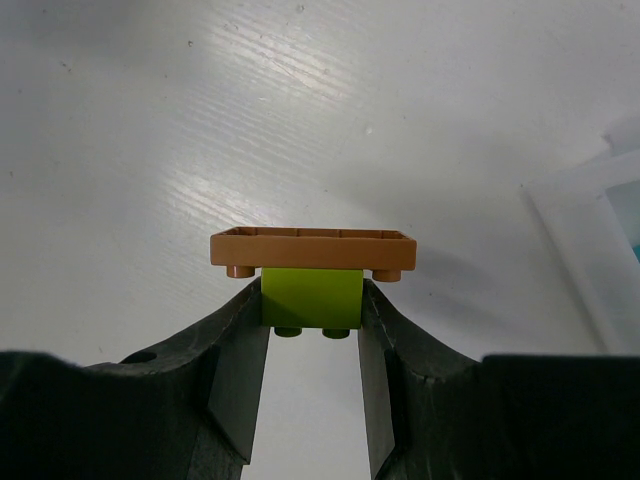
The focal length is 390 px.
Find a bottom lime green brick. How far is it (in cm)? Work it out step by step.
Location: (301, 297)
Opposite edges: (262, 301), (360, 304)
Size in pixels = √((360 − 262)² + (304 − 301)²) = 98 px
Actual size ≈ 2.9 cm
Distance from the camera = focal length × actual size ÷ size in pixels = 390 × 2.9 ÷ 98 = 11.5 cm
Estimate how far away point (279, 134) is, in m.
0.22
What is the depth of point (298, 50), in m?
0.20
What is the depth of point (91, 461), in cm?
4.4
